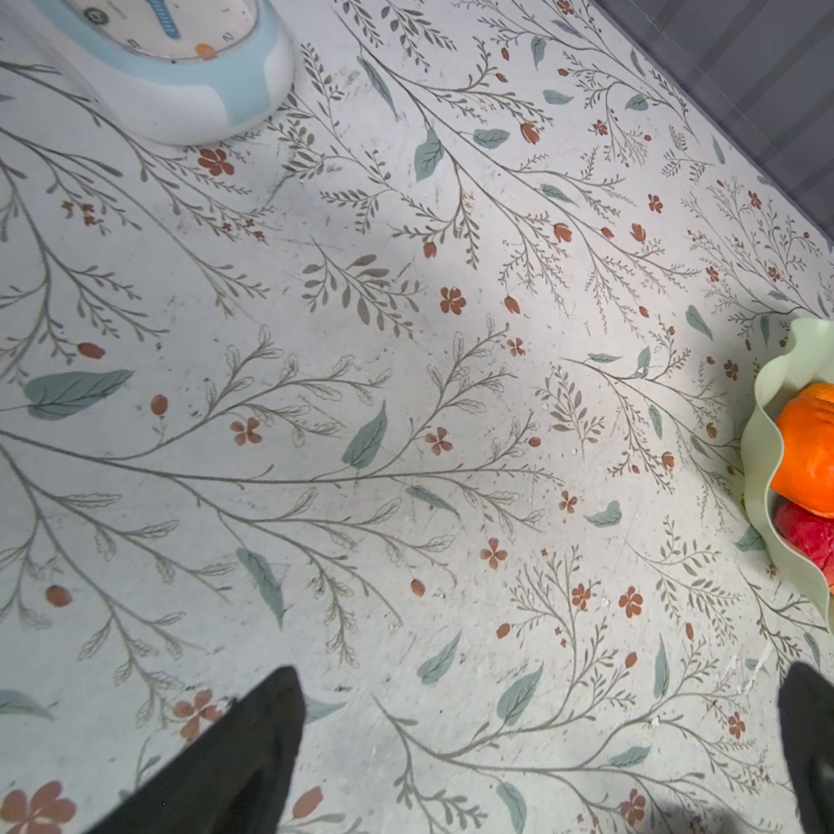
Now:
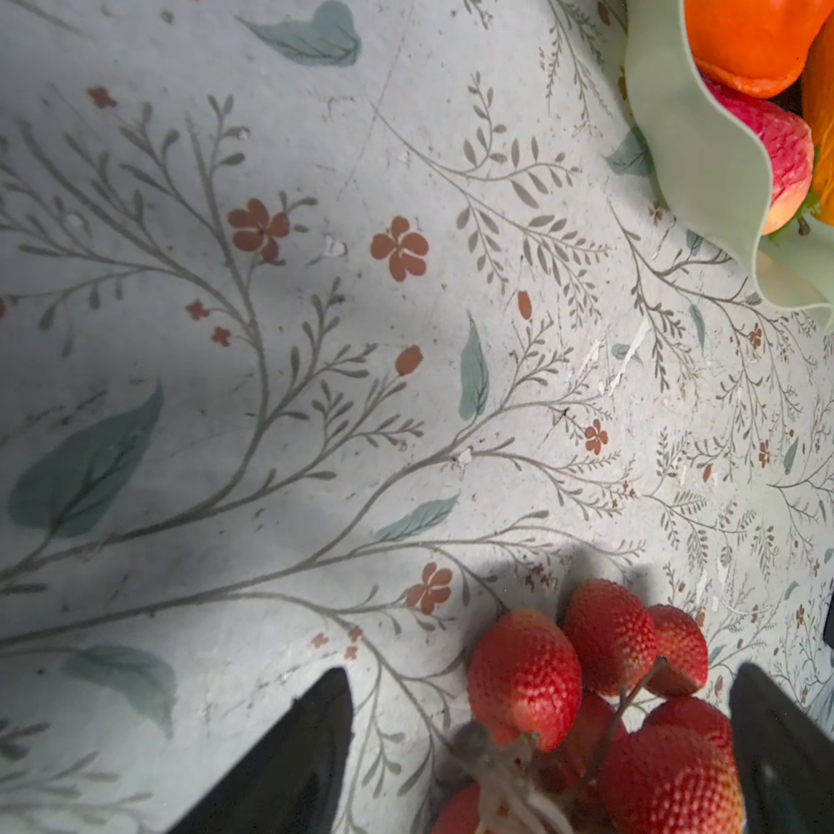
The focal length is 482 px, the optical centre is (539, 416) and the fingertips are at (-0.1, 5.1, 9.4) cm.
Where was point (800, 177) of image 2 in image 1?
out of view
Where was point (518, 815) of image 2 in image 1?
out of view
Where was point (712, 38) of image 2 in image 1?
[793, 493]
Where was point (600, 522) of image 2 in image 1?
[742, 795]
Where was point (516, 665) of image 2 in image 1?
out of view
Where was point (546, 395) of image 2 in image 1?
[702, 689]
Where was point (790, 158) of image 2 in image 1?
out of view
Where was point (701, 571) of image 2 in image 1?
out of view
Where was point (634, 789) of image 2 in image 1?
out of view
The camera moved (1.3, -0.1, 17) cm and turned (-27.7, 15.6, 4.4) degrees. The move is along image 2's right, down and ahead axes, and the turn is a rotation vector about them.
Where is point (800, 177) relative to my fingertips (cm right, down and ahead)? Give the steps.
In image 1: out of view, so can't triangulate
Estimated depth ≈ 19.5 cm
Right of the camera ≈ 10.6 cm
Down from the camera ≈ -9.1 cm
From the fingertips = (right, down, depth) - fingertips = (10.6, -9.1, 19.5) - (-0.1, 5.1, 9.4) = (10.7, -14.2, 10.1) cm
Would the fingertips close on that exact spot? no
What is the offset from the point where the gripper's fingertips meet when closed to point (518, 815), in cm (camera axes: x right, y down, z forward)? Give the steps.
In image 1: out of view, so can't triangulate
Estimated depth ≈ 11.3 cm
Right of the camera ≈ -0.5 cm
Down from the camera ≈ 8.7 cm
From the fingertips = (right, down, depth) - fingertips = (-0.5, 8.7, 11.3) - (-0.1, 5.1, 9.4) = (-0.4, 3.6, 1.9) cm
Would the fingertips close on that exact spot? no
